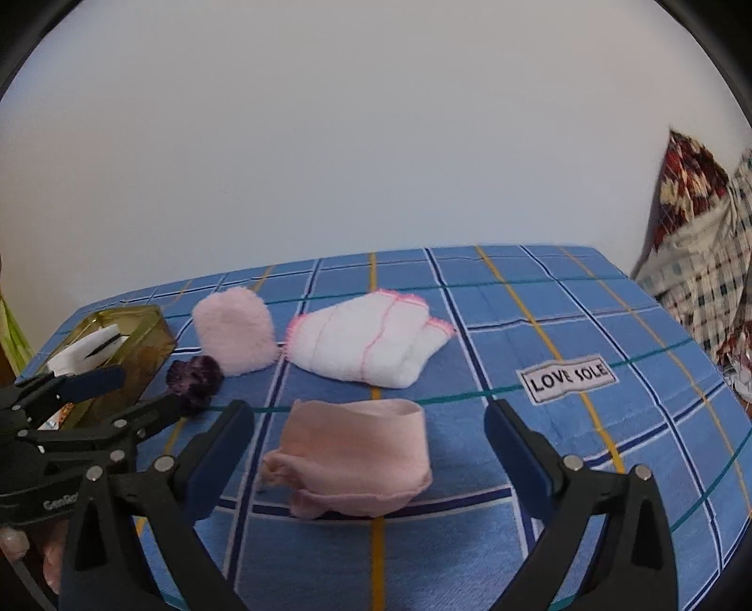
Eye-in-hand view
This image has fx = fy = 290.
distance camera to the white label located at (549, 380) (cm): 18.6
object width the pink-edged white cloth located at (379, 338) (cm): 12.1
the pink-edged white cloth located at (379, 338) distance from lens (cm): 20.1
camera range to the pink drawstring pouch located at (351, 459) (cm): 12.5
